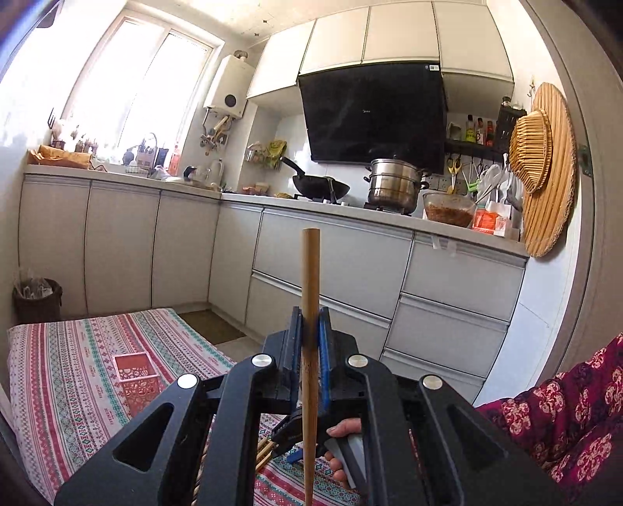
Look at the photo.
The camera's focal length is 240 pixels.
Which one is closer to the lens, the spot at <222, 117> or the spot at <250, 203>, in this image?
the spot at <250, 203>
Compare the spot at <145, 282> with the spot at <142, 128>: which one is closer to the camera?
the spot at <145, 282>
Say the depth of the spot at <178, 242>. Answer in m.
approx. 1.19 m
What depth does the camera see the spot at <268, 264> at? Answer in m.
approx. 1.14 m
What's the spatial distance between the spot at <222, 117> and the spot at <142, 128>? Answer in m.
approx. 0.67 m
